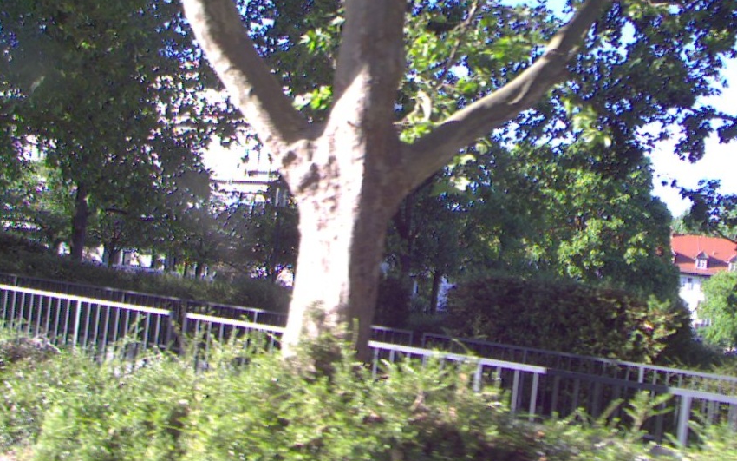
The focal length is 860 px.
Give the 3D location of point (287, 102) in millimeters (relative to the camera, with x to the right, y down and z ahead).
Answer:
(-529, -804, 5751)

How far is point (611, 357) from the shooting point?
12378mm

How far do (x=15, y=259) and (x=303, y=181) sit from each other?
14.2 metres

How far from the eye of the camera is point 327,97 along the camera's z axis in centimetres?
632

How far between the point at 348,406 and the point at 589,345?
6.50 metres

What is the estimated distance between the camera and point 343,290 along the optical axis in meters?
5.37

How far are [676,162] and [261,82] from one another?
10070 mm

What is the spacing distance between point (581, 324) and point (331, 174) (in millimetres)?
6387

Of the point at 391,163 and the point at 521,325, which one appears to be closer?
the point at 391,163

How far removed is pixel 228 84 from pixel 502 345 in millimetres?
6689

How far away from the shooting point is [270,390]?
198 inches

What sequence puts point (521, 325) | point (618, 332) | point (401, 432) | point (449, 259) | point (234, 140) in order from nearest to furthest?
point (401, 432), point (618, 332), point (521, 325), point (234, 140), point (449, 259)

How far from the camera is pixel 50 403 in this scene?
5.73 meters

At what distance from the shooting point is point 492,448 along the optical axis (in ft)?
15.9

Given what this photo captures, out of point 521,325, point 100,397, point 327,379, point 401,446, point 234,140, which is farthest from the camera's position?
point 234,140

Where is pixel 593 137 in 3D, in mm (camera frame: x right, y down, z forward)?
(1928, -761, 7370)

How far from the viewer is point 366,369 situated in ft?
17.9

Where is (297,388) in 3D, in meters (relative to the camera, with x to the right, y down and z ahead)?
(-0.42, 0.92, 5.12)

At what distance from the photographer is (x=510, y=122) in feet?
20.5

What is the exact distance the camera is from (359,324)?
518 centimetres

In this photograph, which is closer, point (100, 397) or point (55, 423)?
point (55, 423)

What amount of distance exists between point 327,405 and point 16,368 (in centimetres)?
326
